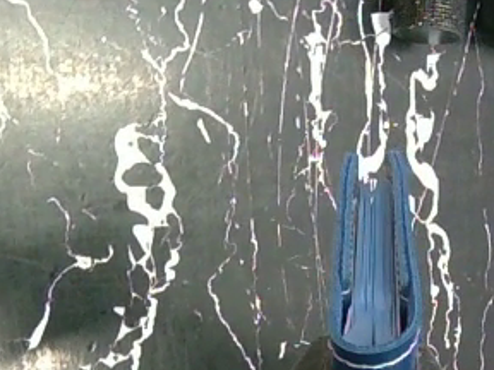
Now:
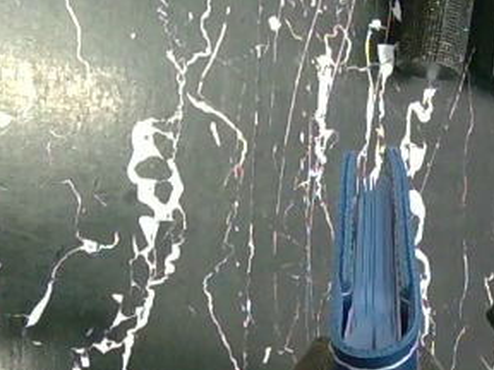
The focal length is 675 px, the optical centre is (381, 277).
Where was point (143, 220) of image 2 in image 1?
[136, 228]
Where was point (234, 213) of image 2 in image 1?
[232, 210]
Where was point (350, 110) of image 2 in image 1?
[348, 87]
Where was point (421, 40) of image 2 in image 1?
[415, 5]
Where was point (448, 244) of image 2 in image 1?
[467, 214]
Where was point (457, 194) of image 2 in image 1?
[472, 161]
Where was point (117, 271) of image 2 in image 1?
[115, 284]
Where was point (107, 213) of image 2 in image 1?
[98, 226]
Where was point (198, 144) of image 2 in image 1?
[186, 144]
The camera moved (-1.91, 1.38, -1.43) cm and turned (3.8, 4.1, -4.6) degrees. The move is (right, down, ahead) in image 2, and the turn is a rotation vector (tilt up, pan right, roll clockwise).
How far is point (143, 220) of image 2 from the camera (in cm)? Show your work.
Match in image 1: (136, 228)
Lens distortion: small
Without the rotation = (136, 228) rotated by (-3.8, -4.1, 4.6) degrees = (84, 250)
Shift in x = 84 - 143 = -59 px
Pixels from centre = 84 - 381 = -297 px
Depth = (focal length * move right - pixels from centre * move ahead) / shift = (675 * (-1.91) - (-297) * (-1.43)) / (-59) = (-1289.25 - 424.71) / (-59) = -1713.96 / (-59) = 29.1 cm
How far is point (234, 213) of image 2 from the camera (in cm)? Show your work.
Match in image 1: (232, 210)
Lens distortion: small
Without the rotation = (232, 210) rotated by (-3.8, -4.1, 4.6) degrees = (186, 240)
Shift in x = 186 - 234 = -48 px
Pixels from centre = 186 - 381 = -195 px
Depth = (focal length * move right - pixels from centre * move ahead) / shift = (675 * (-1.91) - (-195) * (-1.43)) / (-48) = (-1289.25 - 278.85) / (-48) = -1568.1 / (-48) = 32.7 cm
